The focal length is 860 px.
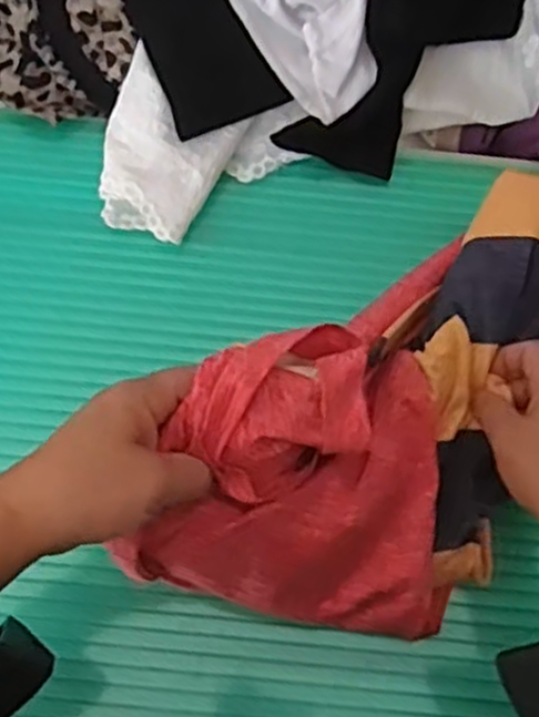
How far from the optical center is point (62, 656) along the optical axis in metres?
0.498

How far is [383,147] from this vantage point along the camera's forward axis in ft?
2.047

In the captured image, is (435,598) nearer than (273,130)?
Yes

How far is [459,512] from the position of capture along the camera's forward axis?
500mm

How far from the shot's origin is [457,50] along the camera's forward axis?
0.634 meters

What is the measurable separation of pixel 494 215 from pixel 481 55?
0.166 m

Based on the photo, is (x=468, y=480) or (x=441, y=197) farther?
(x=441, y=197)

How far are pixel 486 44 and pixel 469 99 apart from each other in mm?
42

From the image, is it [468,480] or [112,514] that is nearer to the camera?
[112,514]

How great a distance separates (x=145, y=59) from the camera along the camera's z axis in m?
0.585

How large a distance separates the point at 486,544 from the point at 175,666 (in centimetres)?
19.2

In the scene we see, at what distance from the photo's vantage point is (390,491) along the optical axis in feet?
1.538

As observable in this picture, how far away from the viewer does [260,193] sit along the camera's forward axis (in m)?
0.612

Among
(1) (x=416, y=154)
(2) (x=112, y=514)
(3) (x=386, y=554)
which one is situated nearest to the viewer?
(2) (x=112, y=514)

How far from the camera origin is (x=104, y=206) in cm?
60.0

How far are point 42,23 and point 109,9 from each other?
0.053 m

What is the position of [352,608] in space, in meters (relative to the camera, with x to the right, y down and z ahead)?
(0.046, 0.139, 0.482)

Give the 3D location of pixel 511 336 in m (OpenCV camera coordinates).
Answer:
(0.149, -0.014, 0.524)

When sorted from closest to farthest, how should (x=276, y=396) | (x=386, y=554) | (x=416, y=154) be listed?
(x=276, y=396) → (x=386, y=554) → (x=416, y=154)

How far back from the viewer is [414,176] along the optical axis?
62.5 centimetres

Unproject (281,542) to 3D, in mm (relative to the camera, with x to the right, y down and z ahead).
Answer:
(6, 97, 458)

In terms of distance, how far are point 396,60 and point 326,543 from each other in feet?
1.136

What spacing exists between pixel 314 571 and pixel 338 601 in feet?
0.095
